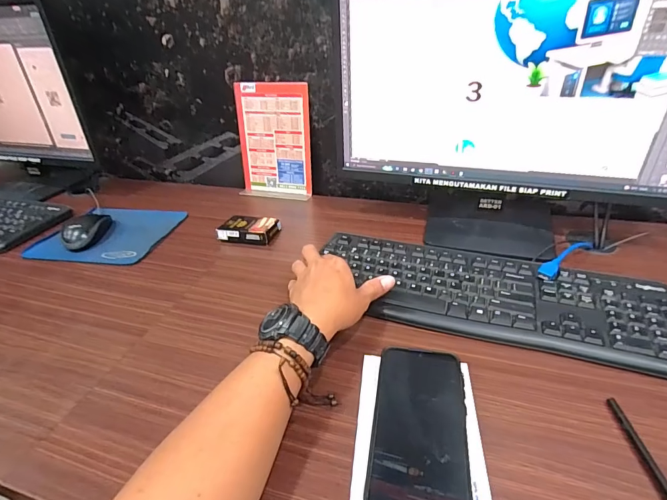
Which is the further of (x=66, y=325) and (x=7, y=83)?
(x=7, y=83)

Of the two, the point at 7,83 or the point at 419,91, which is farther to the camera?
the point at 7,83

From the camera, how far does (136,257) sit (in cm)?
60.9

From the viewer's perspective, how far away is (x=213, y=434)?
0.269m

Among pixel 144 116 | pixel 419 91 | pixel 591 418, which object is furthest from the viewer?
pixel 144 116

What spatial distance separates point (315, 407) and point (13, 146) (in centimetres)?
91.3

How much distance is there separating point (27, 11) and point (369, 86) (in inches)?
23.95

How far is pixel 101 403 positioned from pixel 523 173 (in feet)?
1.966

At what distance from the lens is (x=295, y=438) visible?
13.45 inches

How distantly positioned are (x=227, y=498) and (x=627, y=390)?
0.367 meters

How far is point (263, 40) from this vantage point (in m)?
0.680

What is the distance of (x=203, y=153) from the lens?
850 mm

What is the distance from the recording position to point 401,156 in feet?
1.977

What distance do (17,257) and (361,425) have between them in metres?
0.639

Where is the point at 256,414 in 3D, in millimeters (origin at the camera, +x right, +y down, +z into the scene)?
(-58, 124, 286)

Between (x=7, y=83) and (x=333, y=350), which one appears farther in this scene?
(x=7, y=83)

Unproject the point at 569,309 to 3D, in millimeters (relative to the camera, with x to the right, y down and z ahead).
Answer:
(271, 68, 435)

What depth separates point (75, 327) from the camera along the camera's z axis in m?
0.477

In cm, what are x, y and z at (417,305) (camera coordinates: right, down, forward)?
(10.2, 6.6, 45.8)

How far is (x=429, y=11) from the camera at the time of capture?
19.41 inches

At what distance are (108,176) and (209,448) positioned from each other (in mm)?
885

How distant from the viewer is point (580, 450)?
321 millimetres

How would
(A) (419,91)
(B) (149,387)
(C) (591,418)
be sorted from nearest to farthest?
(C) (591,418) → (B) (149,387) → (A) (419,91)
